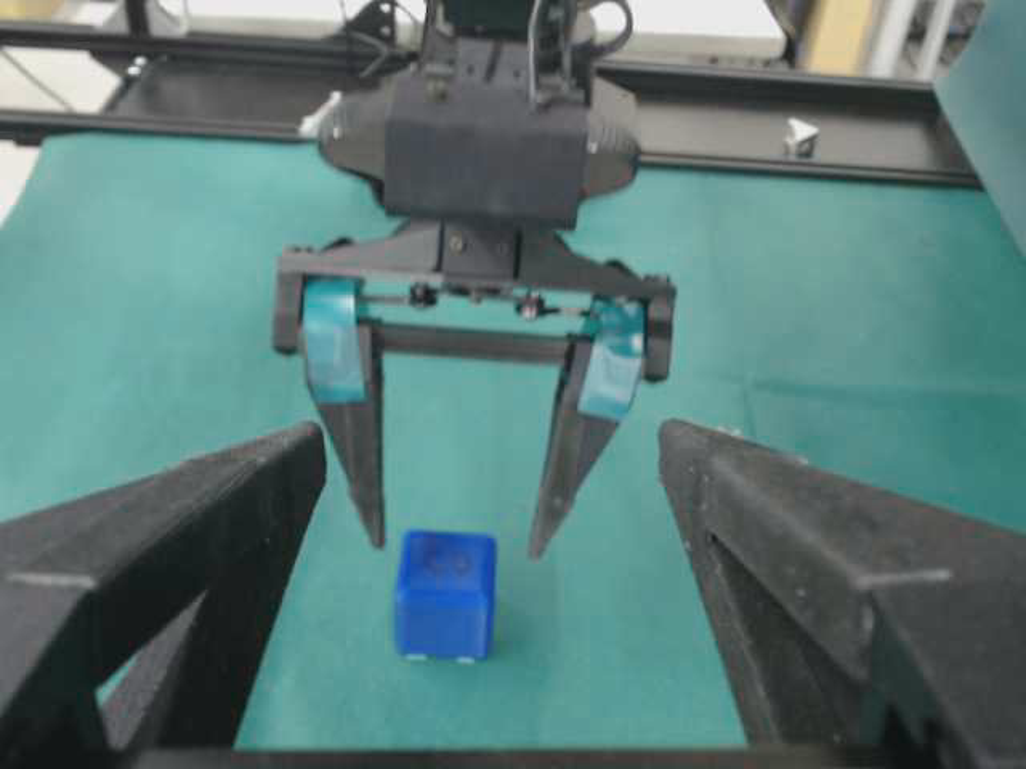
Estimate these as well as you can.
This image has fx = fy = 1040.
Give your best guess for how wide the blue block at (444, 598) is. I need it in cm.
3.9 centimeters
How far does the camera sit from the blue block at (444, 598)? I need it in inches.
16.0 inches
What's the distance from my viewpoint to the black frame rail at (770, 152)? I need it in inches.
30.6 inches
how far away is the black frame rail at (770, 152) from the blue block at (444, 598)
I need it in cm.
50.4 centimeters
